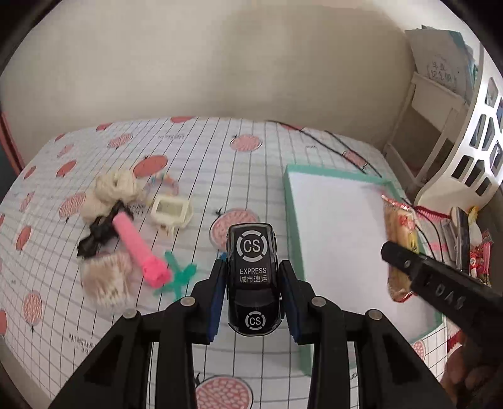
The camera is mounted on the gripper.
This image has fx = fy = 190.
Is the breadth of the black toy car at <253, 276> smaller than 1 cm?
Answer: no
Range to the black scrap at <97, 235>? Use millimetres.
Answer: approx. 201 mm
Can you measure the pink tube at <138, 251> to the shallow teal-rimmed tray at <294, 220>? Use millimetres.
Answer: approx. 194 mm
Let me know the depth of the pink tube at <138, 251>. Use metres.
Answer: approx. 0.191 m
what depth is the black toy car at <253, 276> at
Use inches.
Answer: approx. 3.9 in
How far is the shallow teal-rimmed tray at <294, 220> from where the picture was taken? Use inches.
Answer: approx. 9.6 in
